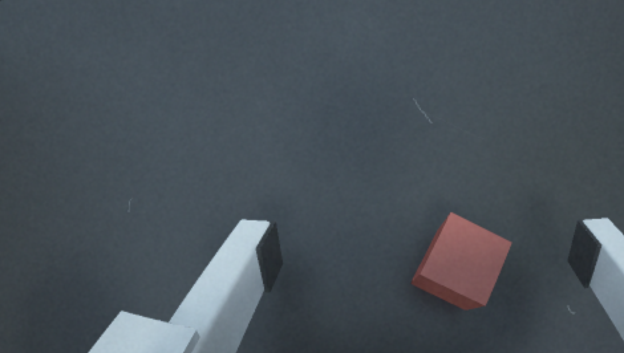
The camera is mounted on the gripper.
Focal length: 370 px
How far is the spot at (341, 230) away from the block located at (462, 263)?
around 5.1 centimeters
How far back from the lens is the block located at (462, 263)?
around 11.3 centimeters
What's the camera's distance to the spot at (49, 284)?
around 15.1 centimeters
Looking at this photo, what's the depth of the spot at (383, 128)?
around 16.3 centimeters
Please tell me whether the spot at (134, 16) or the spot at (595, 165) is farther from the camera.
the spot at (134, 16)
Estimate the camera's range to the spot at (344, 206).
around 15.1 centimeters
The spot at (341, 230) is how far from the camera?
around 14.7 centimeters
